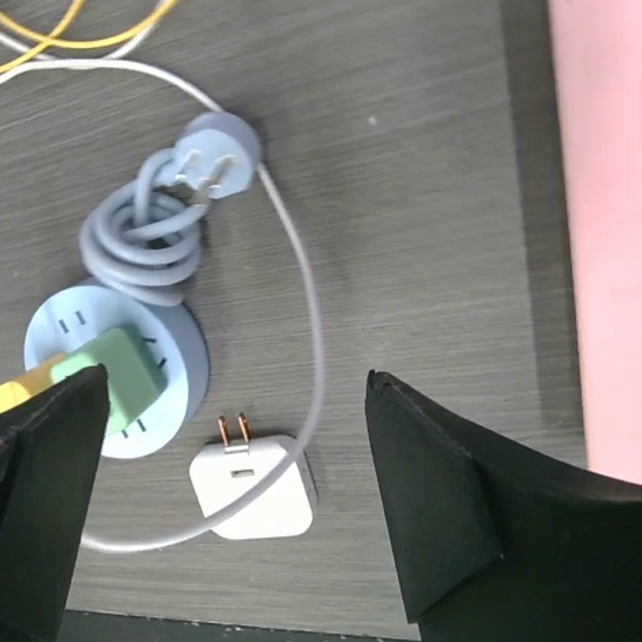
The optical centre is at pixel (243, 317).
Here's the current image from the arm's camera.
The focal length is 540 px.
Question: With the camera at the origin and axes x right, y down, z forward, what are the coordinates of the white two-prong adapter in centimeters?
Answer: -1.1, 8.4, 29.8

